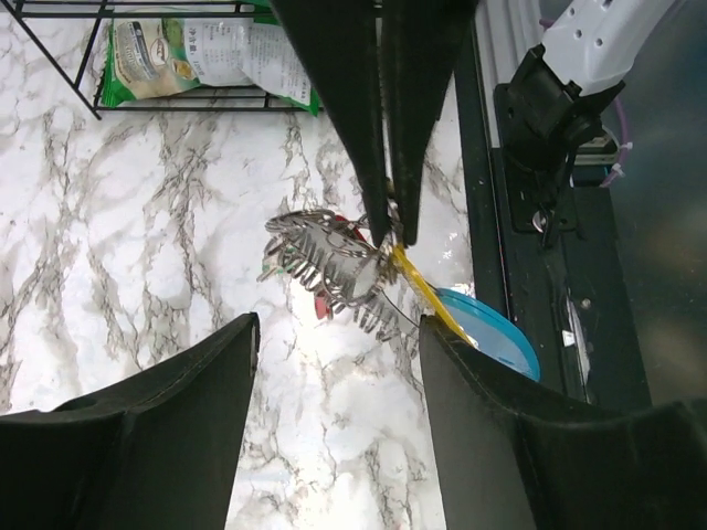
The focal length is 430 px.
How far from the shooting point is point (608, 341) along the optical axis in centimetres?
43.7

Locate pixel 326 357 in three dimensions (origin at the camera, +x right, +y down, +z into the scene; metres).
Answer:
(-0.031, 0.088, 0.440)

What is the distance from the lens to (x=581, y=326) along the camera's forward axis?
442mm

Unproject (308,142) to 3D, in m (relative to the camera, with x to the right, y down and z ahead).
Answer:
(-0.058, -0.153, 0.521)

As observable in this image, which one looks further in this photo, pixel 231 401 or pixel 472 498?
pixel 231 401

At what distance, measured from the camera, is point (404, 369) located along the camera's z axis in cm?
43.4

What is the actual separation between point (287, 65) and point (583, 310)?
15.95 inches

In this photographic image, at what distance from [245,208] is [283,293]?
0.112 m

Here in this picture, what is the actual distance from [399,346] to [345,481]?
138 mm

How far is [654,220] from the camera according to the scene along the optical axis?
480mm

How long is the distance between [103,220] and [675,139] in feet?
2.231

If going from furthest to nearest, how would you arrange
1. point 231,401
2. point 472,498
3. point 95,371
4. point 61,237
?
point 61,237 → point 95,371 → point 231,401 → point 472,498

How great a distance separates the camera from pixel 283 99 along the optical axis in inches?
21.03

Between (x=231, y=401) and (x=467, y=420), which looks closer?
(x=467, y=420)

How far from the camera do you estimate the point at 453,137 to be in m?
0.520

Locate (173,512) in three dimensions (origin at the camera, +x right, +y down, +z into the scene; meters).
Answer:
(-0.035, 0.046, 0.082)

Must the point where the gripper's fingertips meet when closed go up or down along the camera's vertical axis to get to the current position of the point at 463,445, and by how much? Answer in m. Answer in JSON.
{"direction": "down", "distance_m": 0.018}

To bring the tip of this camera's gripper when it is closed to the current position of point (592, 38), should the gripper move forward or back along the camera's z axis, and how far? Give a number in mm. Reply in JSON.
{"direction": "forward", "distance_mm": 180}

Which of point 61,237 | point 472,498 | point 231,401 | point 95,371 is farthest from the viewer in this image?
point 61,237

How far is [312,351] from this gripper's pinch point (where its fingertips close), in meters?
0.302

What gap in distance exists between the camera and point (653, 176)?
0.496m

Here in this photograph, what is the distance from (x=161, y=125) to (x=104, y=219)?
0.448 ft

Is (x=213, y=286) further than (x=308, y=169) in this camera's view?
No

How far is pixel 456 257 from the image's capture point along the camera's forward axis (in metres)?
0.471

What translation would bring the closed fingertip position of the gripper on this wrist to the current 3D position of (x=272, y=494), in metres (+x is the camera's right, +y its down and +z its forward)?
(-0.072, 0.190, 0.251)

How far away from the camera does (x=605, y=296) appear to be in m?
0.452
